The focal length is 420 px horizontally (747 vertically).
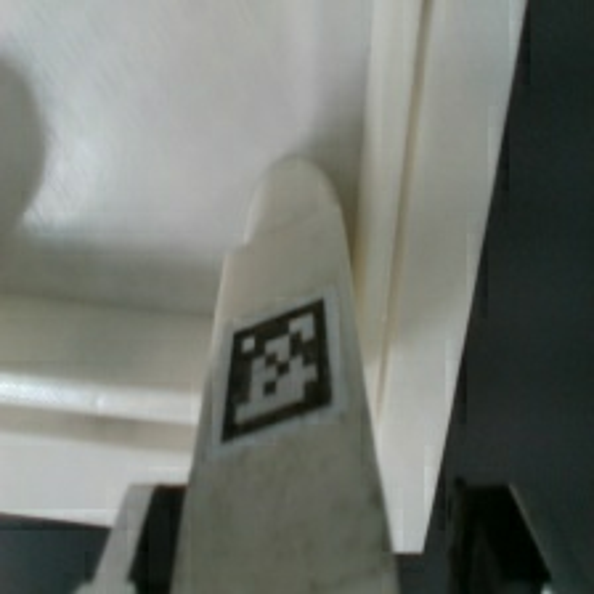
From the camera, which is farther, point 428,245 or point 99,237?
point 99,237

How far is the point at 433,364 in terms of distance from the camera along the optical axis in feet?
0.397

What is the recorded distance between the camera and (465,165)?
10.4 centimetres

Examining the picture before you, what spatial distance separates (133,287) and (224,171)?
0.134ft

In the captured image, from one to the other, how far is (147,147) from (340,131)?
0.198ft

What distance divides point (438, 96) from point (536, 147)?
51 mm

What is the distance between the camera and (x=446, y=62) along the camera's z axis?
0.098 meters

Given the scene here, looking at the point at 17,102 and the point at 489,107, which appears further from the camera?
the point at 17,102

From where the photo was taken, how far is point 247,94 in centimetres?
12.6

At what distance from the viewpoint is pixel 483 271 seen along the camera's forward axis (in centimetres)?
14.3

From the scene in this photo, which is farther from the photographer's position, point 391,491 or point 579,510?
point 579,510

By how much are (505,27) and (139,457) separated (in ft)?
0.403

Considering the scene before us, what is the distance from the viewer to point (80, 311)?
143mm

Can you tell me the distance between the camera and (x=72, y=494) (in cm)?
13.9

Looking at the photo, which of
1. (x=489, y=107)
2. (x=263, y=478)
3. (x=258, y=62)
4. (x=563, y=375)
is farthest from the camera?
(x=563, y=375)

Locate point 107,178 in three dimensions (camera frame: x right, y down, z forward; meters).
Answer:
(-0.062, -0.020, 0.135)

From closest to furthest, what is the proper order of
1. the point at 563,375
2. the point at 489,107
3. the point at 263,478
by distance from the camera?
the point at 263,478 < the point at 489,107 < the point at 563,375

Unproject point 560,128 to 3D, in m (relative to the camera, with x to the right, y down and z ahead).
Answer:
(0.080, -0.028, 0.130)

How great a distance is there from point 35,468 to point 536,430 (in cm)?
17.9

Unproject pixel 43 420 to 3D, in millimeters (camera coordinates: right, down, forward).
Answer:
(-82, 23, 133)

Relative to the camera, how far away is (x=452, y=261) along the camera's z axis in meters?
0.111

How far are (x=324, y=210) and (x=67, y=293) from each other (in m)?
0.093

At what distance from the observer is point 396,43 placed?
99mm
